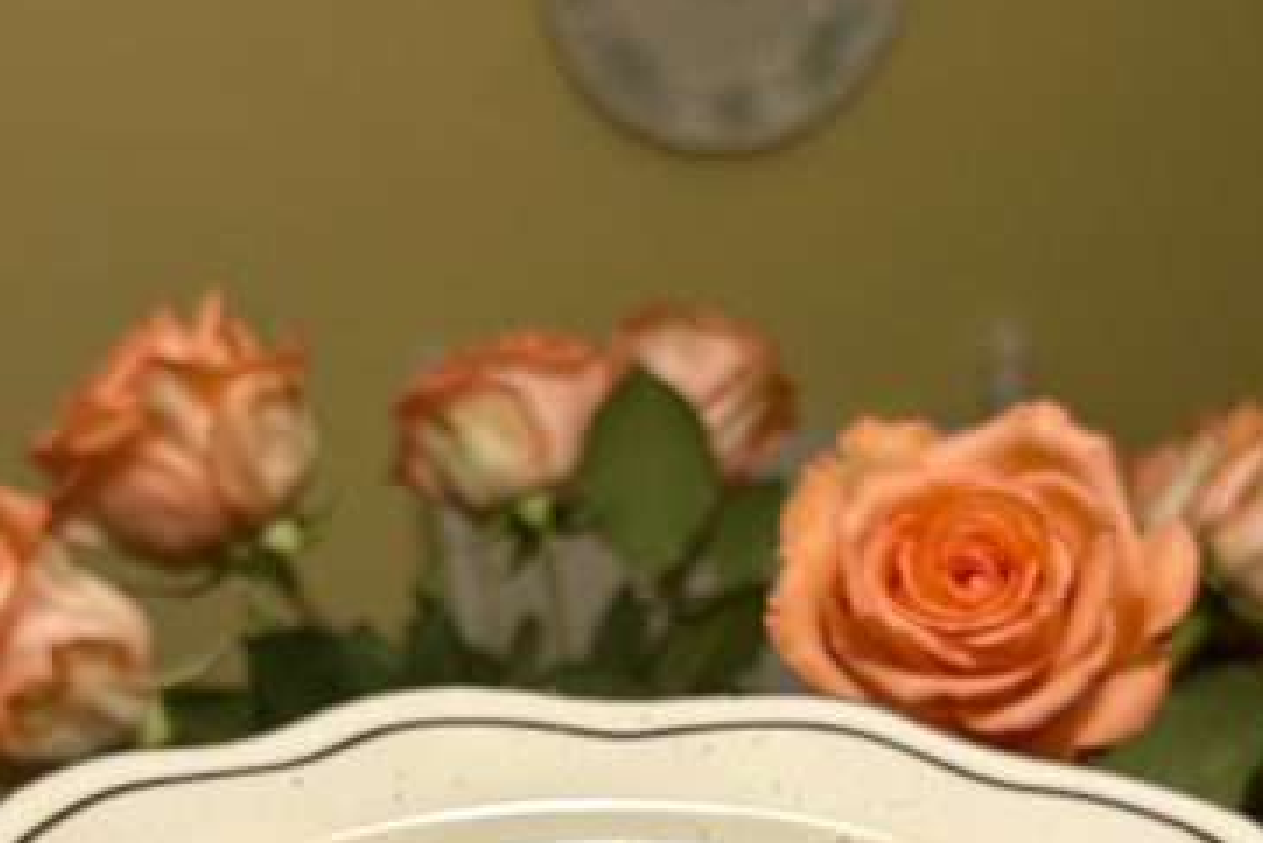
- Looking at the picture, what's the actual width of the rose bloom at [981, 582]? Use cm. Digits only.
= 6.8
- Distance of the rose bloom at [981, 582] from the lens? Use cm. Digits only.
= 54.0
